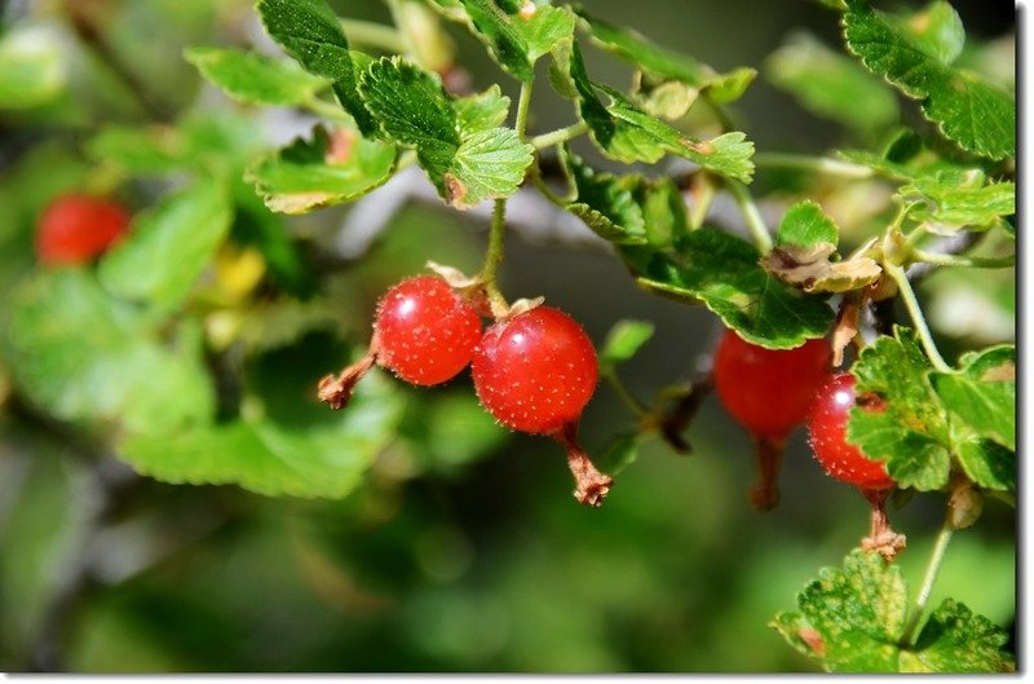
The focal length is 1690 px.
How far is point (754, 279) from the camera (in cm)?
11.5
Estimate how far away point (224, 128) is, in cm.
15.8
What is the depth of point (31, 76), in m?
0.172
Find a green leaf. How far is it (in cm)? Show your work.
Position in the image: (278, 449)
Edges: (133, 467), (392, 431)
Size in pixels = sqrt((392 - 133)^2 + (467 - 431)^2) = 261 px
Actual size ≈ 2.3 cm
Depth = focal length * actual size / size in pixels = 1690 * 2.3 / 261 = 14.9 cm
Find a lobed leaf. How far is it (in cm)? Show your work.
Position in the image: (878, 625)
Edges: (777, 614), (1012, 658)
Size in pixels = sqrt((1012 - 777)^2 + (658 - 614)^2) = 239 px
Actual size ≈ 1.6 cm
Depth = focal length * actual size / size in pixels = 1690 * 1.6 / 239 = 11.3 cm
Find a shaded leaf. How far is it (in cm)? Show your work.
Position in the image: (738, 290)
Edges: (655, 259), (826, 331)
Size in pixels = sqrt((826 - 655)^2 + (331 - 259)^2) = 186 px
Actual size ≈ 1.3 cm
Depth = focal length * actual size / size in pixels = 1690 * 1.3 / 186 = 11.8 cm
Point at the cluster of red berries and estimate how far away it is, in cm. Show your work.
Position in the image: (498, 358)
Edges: (376, 317), (586, 402)
Size in pixels = sqrt((586 - 376)^2 + (402 - 317)^2) = 227 px
Actual size ≈ 1.5 cm
Depth = focal length * actual size / size in pixels = 1690 * 1.5 / 227 = 11.2 cm
